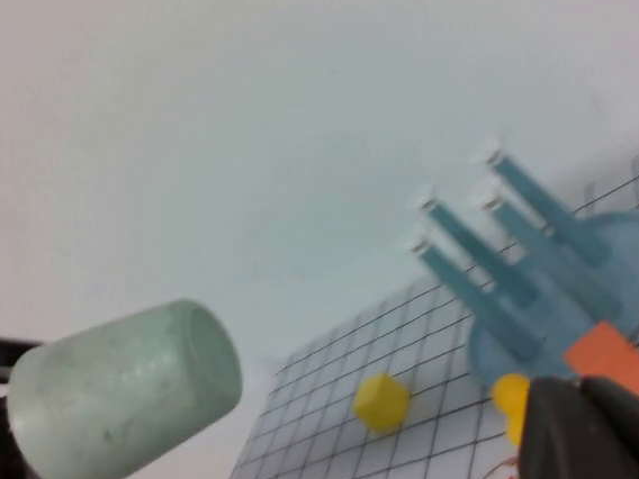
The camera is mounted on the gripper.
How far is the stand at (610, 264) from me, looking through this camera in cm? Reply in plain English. It's 50.3 centimeters away.
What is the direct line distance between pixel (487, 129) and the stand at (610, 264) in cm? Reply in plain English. approx 16.5 centimeters
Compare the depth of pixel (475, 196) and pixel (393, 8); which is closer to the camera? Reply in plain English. Pixel (475, 196), I think.
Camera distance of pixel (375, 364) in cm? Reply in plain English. Somewhere near 67.3 centimeters.
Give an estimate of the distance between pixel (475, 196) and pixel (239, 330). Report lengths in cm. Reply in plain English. Somewhere around 49.6 centimeters.
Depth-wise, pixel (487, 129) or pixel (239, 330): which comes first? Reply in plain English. Pretty sure it's pixel (487, 129).
